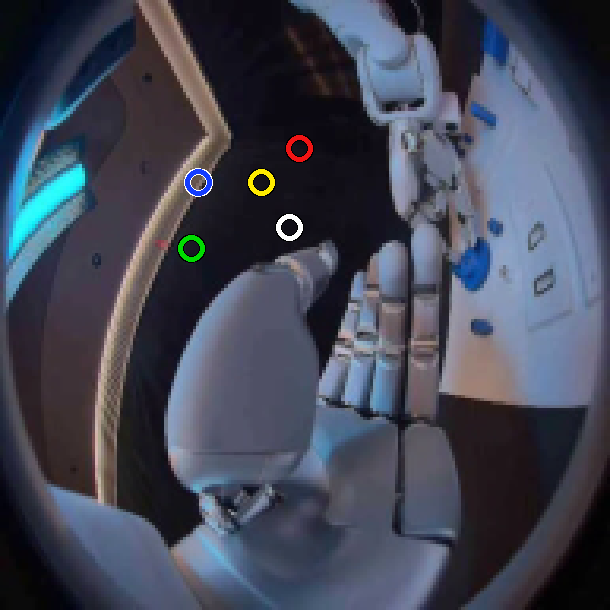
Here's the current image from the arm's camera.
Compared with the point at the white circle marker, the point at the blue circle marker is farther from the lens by 16 cm.
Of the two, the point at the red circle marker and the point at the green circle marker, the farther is the point at the red circle marker.
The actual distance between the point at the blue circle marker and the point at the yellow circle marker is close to 53 cm.
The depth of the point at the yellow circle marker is 100 cm.
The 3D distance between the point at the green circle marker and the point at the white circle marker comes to 60 cm.
